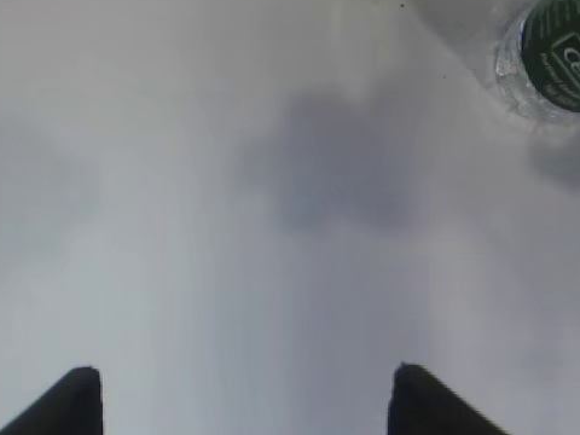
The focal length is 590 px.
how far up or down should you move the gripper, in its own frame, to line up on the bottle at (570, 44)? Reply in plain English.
The TCP, moving up or down in the gripper's own frame to center on the bottle at (570, 44), needs to go 6.4 cm up.

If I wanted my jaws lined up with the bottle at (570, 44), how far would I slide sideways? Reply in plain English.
The horizontal offset in the image from the tool tip to the bottle at (570, 44) is 13.1 cm to the right.

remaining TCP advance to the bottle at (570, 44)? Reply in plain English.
Counting only the direction the gripper points, the bottle at (570, 44) is ahead of the jaw tips by 15.4 cm.

